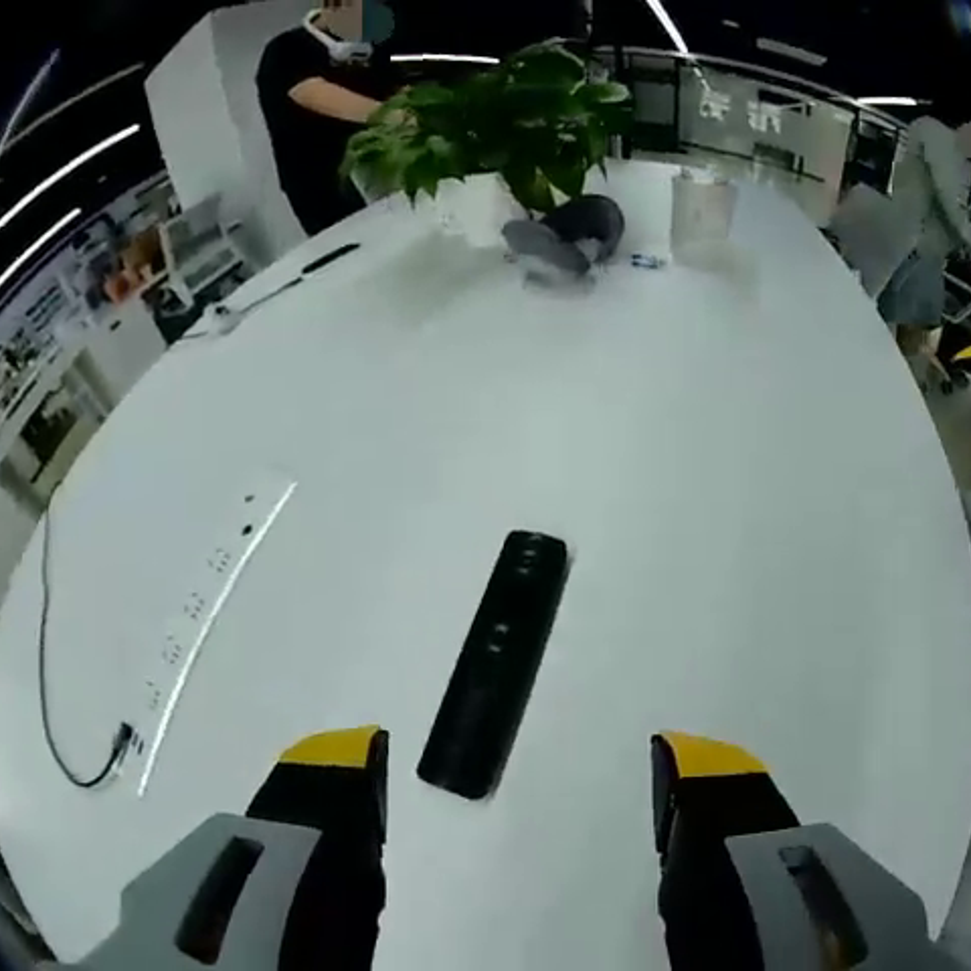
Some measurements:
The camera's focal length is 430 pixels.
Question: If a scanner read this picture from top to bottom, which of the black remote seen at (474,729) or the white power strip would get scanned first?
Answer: The white power strip.

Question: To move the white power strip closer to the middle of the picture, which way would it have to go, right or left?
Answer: Right.

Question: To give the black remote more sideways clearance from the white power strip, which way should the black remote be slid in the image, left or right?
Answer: Right.

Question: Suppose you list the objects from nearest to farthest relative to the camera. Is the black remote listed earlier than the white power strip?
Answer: Yes.

